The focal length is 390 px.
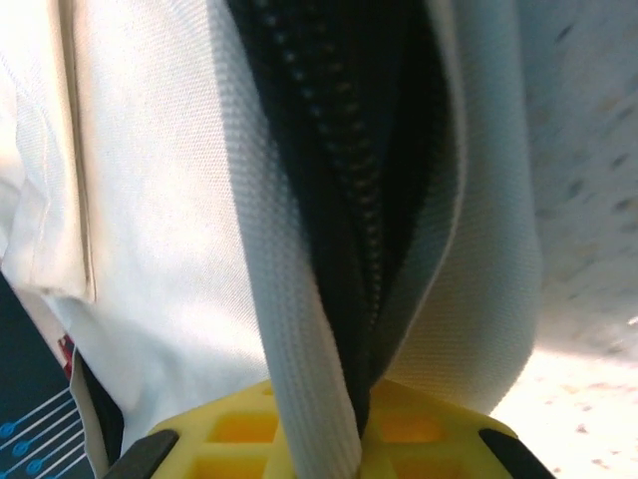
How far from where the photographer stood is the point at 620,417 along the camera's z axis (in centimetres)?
8.4

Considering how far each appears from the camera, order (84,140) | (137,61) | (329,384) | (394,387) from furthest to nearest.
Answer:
1. (84,140)
2. (137,61)
3. (394,387)
4. (329,384)

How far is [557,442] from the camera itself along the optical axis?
0.317 ft

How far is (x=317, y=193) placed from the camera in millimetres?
56

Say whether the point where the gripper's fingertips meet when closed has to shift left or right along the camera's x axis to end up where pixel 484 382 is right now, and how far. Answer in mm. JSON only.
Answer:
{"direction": "right", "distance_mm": 38}

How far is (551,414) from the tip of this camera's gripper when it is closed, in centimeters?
5.5

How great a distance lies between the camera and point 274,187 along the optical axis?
53mm

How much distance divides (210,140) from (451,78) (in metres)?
0.072

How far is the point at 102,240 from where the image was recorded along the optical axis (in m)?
0.192

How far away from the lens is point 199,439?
6.2 centimetres

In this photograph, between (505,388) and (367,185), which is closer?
(367,185)

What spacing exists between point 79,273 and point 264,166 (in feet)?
0.678

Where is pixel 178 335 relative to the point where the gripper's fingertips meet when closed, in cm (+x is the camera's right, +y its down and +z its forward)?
(-6.4, 0.6, 7.9)

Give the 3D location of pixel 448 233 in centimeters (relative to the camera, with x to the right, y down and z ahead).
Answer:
(2.4, -0.2, 7.5)

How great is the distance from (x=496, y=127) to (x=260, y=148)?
44 mm

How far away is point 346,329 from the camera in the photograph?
0.201 feet

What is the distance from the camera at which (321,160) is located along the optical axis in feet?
0.182

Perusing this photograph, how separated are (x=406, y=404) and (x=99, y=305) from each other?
0.203 m

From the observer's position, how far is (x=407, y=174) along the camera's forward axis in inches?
2.89

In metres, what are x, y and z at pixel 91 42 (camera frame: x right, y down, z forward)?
(-0.080, -0.070, 0.135)

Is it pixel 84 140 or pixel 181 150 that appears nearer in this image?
pixel 181 150

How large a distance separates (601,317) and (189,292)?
0.439 feet

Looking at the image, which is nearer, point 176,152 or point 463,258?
point 463,258

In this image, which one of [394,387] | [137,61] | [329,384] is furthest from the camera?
[137,61]

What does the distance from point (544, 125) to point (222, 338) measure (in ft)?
0.427

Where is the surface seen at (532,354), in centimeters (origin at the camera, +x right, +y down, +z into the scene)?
(4.9, 2.6, 9.0)

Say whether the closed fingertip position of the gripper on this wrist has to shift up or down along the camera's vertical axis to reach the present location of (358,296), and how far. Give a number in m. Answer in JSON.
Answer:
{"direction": "up", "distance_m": 0.026}
